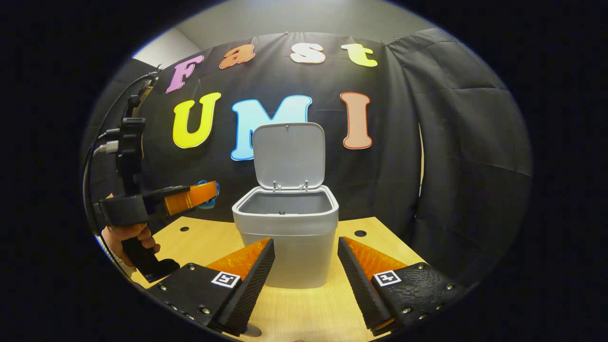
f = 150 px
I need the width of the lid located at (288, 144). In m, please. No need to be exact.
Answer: Just about 0.18 m.
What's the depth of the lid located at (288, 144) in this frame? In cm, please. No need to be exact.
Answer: Maybe 37 cm.
